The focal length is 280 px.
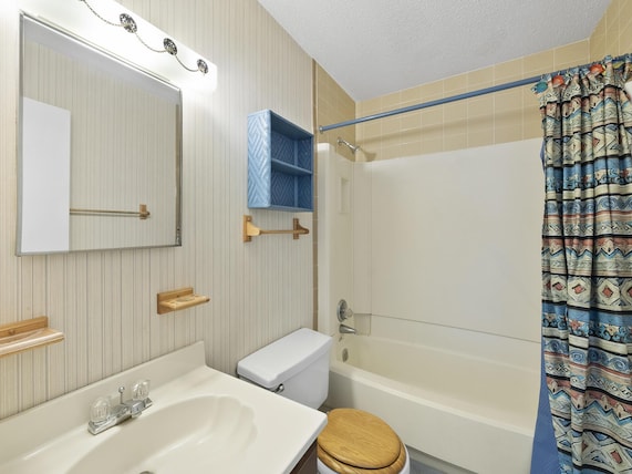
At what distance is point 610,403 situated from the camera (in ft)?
3.46

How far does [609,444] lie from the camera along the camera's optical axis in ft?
3.45

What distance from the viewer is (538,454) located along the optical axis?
1.18 metres

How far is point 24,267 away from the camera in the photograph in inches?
25.3

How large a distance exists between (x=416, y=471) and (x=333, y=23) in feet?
8.11

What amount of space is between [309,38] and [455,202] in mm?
1457

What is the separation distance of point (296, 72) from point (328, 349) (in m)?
1.65

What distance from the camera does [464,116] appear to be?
2.16 m

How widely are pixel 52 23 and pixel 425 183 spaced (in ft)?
6.89

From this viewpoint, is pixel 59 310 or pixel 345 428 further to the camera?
pixel 345 428

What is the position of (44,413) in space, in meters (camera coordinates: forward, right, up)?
(0.66, -0.68, -0.44)

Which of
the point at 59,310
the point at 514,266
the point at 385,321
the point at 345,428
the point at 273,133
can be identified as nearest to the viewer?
the point at 59,310

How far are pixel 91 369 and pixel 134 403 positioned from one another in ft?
0.52

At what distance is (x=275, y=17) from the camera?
152 cm

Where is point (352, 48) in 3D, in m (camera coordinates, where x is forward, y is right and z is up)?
(1.77, 0.23, 1.20)

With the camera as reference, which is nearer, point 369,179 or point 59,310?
point 59,310

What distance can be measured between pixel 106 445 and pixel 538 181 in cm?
240

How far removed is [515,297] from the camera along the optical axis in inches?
74.1

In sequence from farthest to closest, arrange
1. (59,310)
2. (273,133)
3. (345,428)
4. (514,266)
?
(514,266), (273,133), (345,428), (59,310)

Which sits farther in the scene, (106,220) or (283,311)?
(283,311)

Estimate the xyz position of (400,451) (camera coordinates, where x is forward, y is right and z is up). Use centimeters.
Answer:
(114, 33, -86)

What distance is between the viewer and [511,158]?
187 centimetres

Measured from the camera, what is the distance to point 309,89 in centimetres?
186
